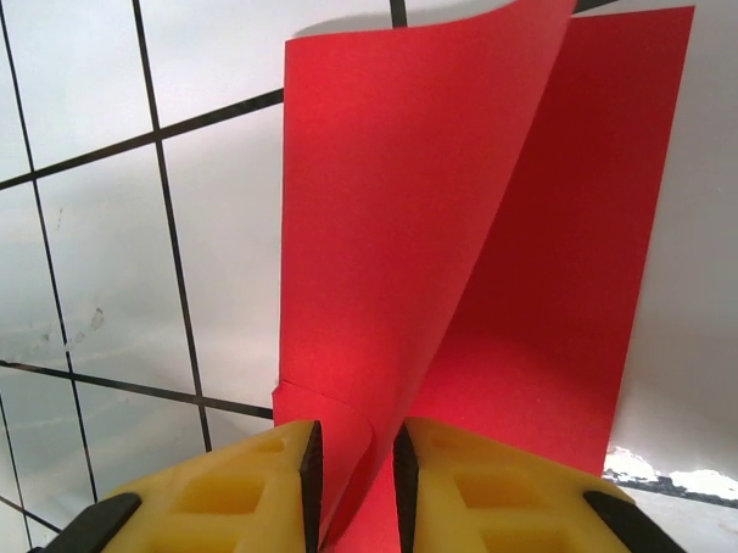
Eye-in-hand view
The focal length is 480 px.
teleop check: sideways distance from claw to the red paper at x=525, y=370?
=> right by 3.8 cm
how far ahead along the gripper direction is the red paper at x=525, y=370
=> 1.9 cm
